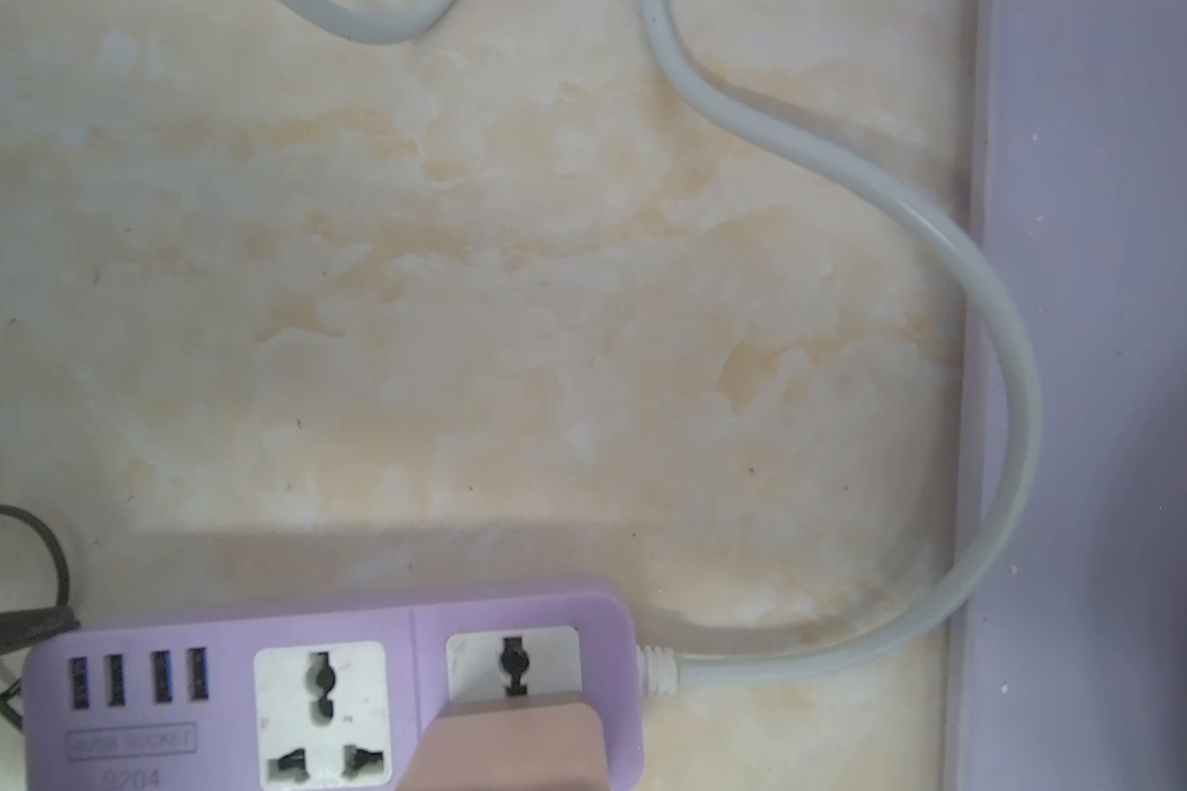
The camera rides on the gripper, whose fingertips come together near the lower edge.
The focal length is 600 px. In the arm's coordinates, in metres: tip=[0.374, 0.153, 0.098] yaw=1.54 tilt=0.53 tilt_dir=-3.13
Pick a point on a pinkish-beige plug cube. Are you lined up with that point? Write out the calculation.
Pinkish-beige plug cube: pixel (501, 754)
Going straight down, the gripper lands at: (549, 702)
Offset right in the picture ≈ -0.010 m
Offset up in the picture ≈ -0.005 m
Picture right, in the arm's axes = (cos(yaw), sin(yaw)) = (cos(1.54), sin(1.54)) = (0.031, 1.000)
Picture up, in the arm's axes = (-sin(yaw), cos(yaw)) = (-1.000, 0.031)
Move = offset right × picture right + offset up × picture up = -0.010 × (0.031, 1.000) + (-0.005) × (-1.000, 0.031) = (0.005, -0.010) m
Goal = tip + move = (0.374, 0.153) + (0.005, -0.010) = (0.379, 0.143) m
Distance to move = √(0.005² + (-0.010)²) = 0.011 m
Lined up (within 0.02 m)? 0.011 < 0.02, so yes
